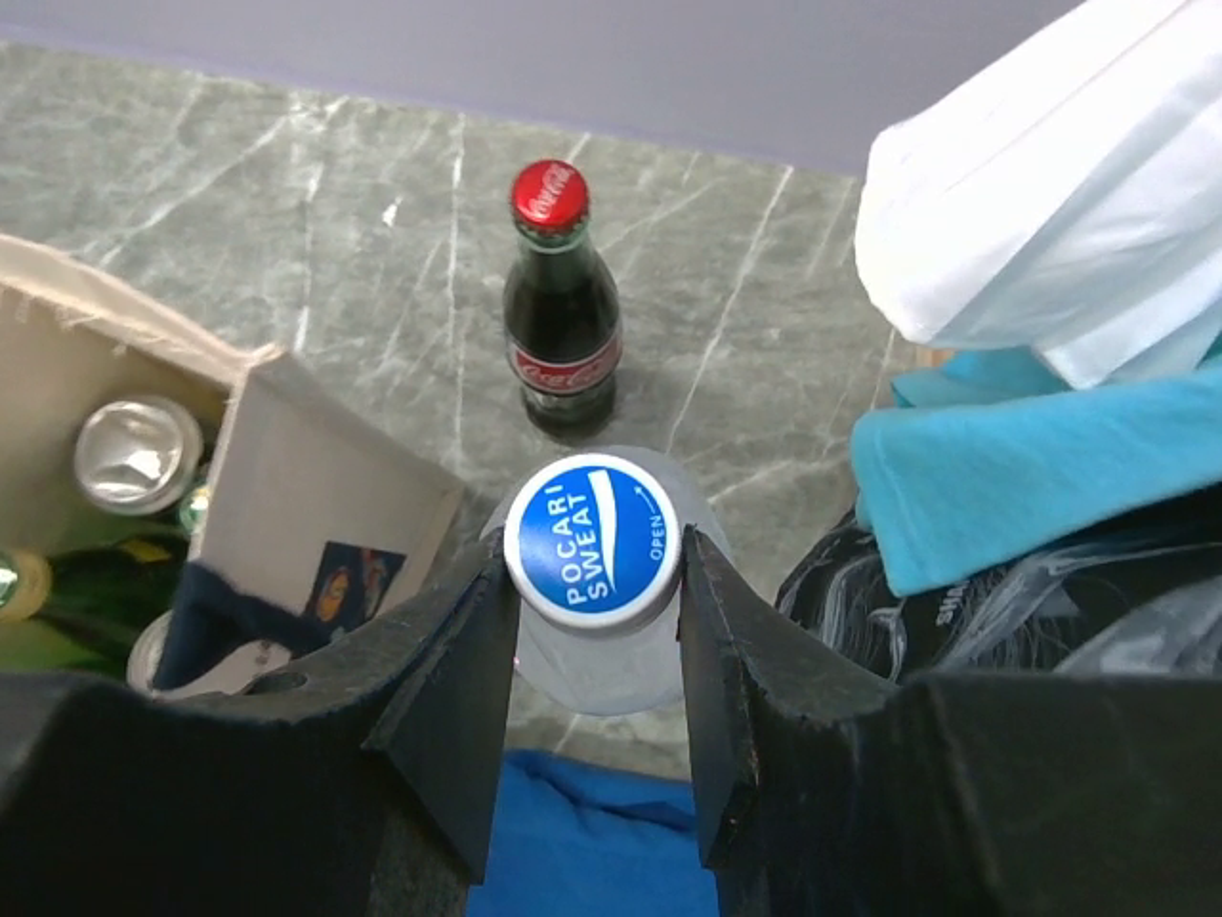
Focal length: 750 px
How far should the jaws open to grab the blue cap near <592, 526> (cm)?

Approx. 2.9 cm.

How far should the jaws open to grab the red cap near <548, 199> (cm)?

Approx. 2.7 cm.

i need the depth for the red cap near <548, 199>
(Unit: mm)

Approx. 257 mm.

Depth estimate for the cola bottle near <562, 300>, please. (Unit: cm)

Approx. 31.0 cm.

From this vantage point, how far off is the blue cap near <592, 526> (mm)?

Approx. 124 mm.

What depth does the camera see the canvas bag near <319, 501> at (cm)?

Approx. 29.1 cm.

